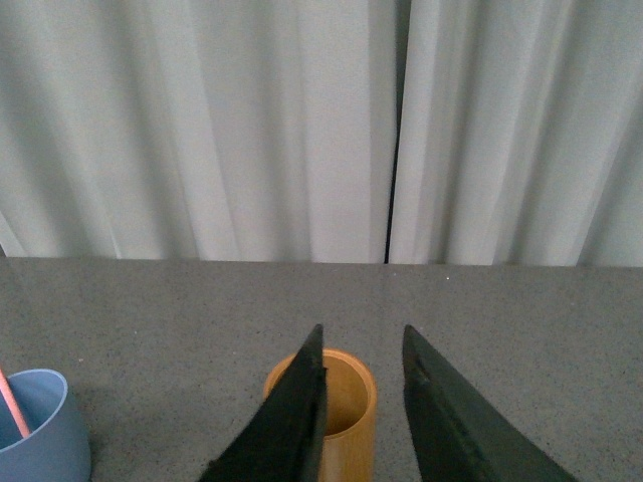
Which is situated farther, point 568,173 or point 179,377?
point 568,173

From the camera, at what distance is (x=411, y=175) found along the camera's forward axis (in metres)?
0.577

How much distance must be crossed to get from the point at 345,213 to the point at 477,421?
55.6cm

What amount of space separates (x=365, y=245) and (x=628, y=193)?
403 millimetres

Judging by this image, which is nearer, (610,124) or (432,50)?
(432,50)

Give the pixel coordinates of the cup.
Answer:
[40,426]

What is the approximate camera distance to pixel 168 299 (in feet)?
1.933

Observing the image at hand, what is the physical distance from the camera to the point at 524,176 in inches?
23.91

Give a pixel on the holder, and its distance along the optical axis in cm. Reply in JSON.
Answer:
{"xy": [347, 396], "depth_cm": 32.1}

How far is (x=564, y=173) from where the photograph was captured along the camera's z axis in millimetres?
588

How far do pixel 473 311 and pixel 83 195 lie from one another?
65.4 cm

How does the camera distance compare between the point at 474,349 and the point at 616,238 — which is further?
the point at 616,238

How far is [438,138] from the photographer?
559 mm

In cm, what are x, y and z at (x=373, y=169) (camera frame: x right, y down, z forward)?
(7.3, -11.0, 57.1)

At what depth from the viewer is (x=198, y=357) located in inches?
19.16

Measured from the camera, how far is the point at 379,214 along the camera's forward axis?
0.620 m

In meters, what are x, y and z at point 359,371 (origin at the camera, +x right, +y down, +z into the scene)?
(0.027, 0.092, 0.295)

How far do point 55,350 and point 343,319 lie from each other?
0.370 meters

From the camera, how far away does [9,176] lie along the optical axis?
0.639 meters
